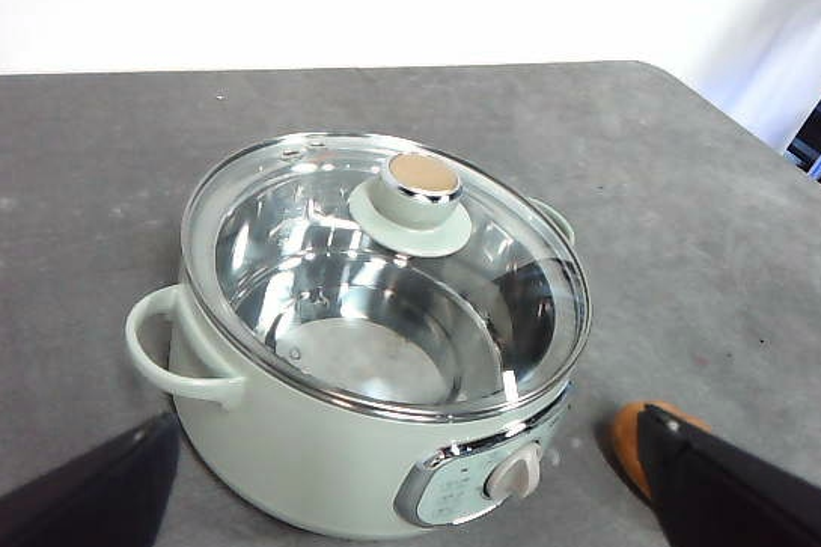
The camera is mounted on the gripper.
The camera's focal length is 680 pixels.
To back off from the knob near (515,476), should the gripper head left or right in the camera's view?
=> left
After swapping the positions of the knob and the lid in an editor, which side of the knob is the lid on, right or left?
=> right
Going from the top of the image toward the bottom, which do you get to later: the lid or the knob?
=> the knob
